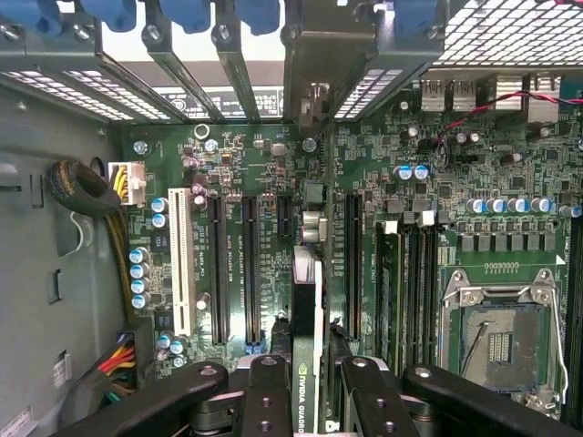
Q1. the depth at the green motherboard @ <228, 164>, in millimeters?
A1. Around 214 mm

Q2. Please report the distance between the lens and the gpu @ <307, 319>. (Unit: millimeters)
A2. Around 130 mm

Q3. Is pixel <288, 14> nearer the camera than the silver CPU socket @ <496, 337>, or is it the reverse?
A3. Pixel <288, 14>

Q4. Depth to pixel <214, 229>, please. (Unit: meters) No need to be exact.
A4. Around 0.21 m

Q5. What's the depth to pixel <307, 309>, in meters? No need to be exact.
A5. Around 0.13 m

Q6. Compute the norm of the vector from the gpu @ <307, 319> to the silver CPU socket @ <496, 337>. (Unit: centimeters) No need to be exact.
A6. Around 16 cm

